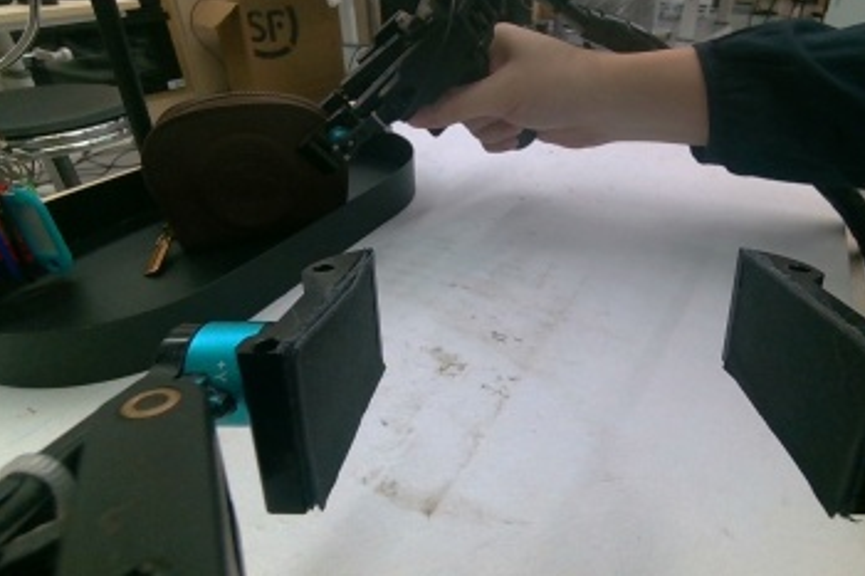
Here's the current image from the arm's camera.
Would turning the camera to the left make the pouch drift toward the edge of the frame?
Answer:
no
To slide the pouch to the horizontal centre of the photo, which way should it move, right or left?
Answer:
right
